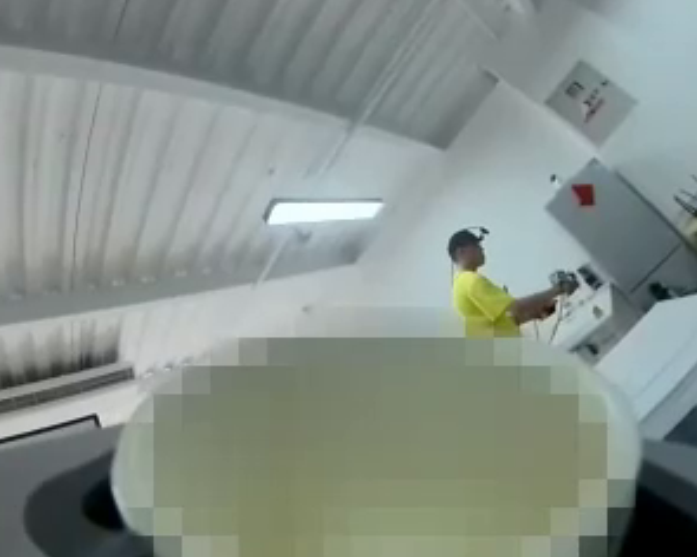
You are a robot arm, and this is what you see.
Prompt: Please tell me the depth of pixel (369,189) as seen from the camera.
(A) 11.4 ft
(B) 16.4 ft
(C) 23.5 ft
(D) 33.8 ft
Response: A

Prompt: Is distance camera to pixel (272,57) smaller than 11 ft?
(A) Yes
(B) No
Response: A

Prompt: Depth to pixel (334,55), please.
(A) 6.4 ft
(B) 12.6 ft
Response: A

Prompt: How far into the scene is pixel (74,274), counting from the camera?
(A) 12.2 ft
(B) 7.0 ft
Response: B

Prompt: Depth estimate for pixel (554,161), please.
(A) 3.3 ft
(B) 8.6 ft
(C) 5.3 ft
Response: B

